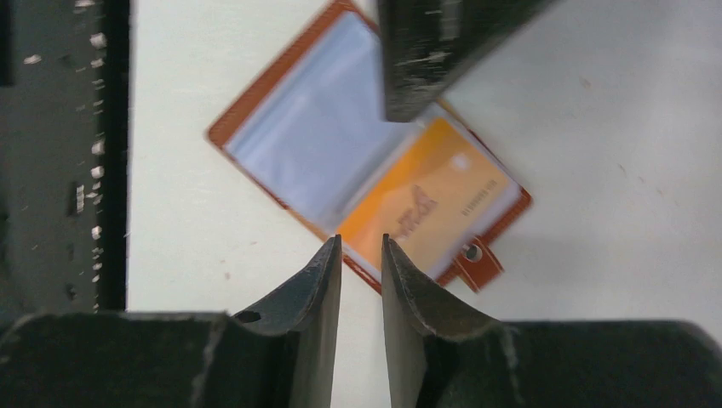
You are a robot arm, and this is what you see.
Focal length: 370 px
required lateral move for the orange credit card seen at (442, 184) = Right.
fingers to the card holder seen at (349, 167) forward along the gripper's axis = 6.3 centimeters.
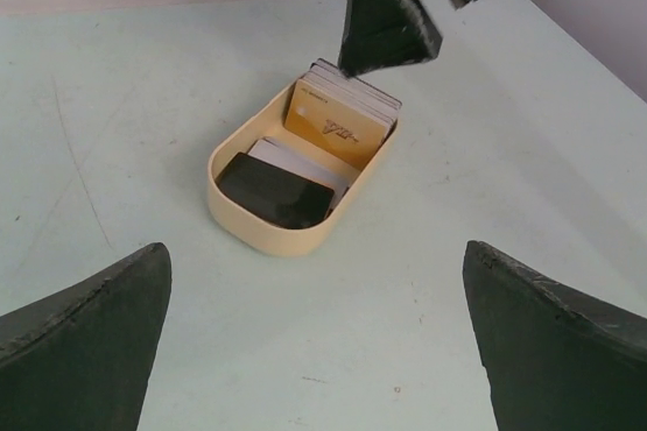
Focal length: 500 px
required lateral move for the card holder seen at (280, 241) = Left.
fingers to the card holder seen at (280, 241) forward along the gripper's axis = 12.2 centimeters.
